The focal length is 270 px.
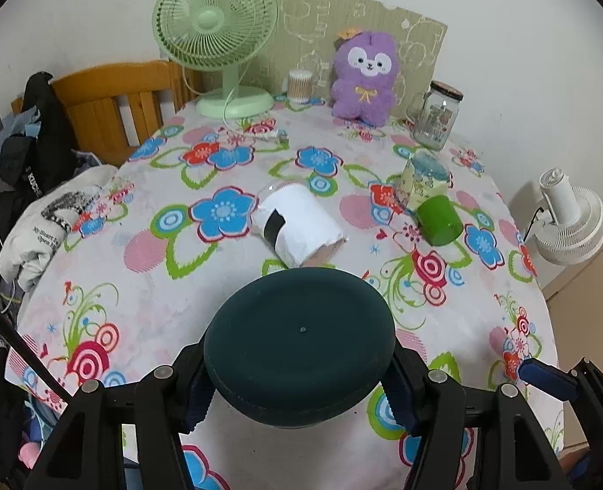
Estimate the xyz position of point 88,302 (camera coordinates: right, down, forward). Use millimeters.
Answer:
(-232, 61, 215)

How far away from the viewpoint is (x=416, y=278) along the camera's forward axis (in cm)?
28.2

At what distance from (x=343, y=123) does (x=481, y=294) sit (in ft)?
1.362

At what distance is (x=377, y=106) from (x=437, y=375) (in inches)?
21.43

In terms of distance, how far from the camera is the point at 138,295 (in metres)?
0.233

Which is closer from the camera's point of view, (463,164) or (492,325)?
(492,325)

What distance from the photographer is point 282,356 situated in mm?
71

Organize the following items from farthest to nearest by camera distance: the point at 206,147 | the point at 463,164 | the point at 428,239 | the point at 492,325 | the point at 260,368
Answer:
the point at 463,164, the point at 206,147, the point at 428,239, the point at 492,325, the point at 260,368

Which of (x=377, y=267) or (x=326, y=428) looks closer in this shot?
(x=326, y=428)

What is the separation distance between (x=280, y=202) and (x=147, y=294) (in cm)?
16.4

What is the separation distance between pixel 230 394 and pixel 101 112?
3.076 feet

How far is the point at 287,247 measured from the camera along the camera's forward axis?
0.232m

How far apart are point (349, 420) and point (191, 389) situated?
0.171 m

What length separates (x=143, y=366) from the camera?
0.621ft

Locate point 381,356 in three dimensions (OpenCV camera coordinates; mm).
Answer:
(25, 34, 74)

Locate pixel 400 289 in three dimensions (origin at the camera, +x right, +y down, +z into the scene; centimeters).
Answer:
(10.7, 4.8, 27.1)

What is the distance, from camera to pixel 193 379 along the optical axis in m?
0.073

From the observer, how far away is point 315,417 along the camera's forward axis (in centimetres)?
6.6

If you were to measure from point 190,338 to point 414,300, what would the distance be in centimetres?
22.8

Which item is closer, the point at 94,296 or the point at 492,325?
the point at 94,296

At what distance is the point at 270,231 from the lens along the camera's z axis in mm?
243

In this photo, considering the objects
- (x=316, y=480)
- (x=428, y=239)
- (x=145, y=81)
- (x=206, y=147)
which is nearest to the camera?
(x=316, y=480)

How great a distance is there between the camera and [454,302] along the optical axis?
26.6cm
